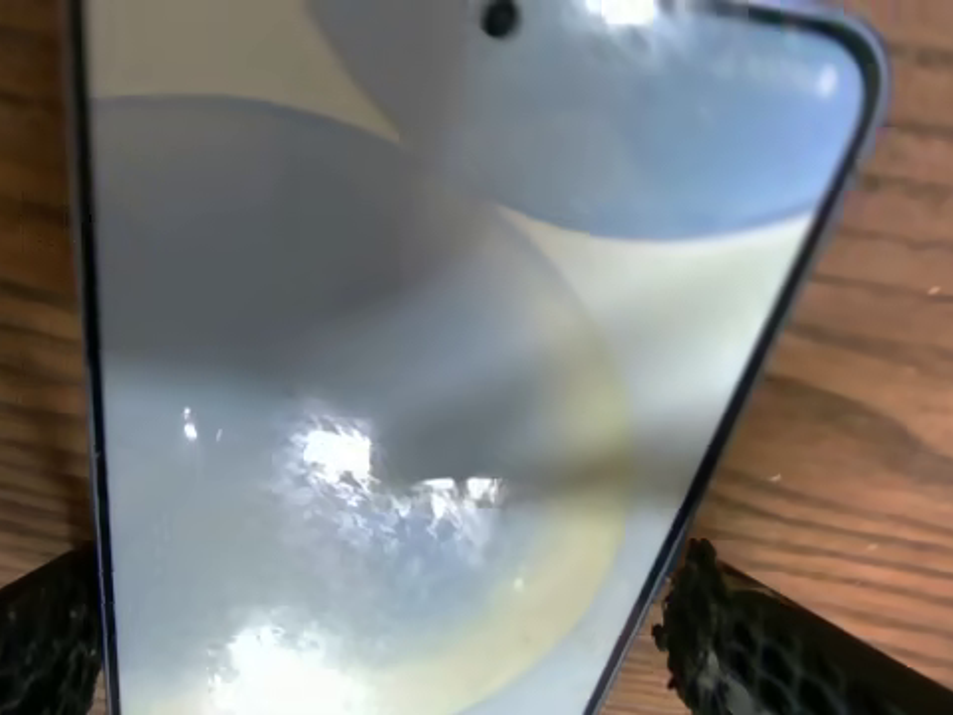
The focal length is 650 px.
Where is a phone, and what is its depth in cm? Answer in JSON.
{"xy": [453, 211], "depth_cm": 6.7}
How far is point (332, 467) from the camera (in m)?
0.080
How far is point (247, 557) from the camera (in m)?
0.086
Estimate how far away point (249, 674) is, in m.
0.095
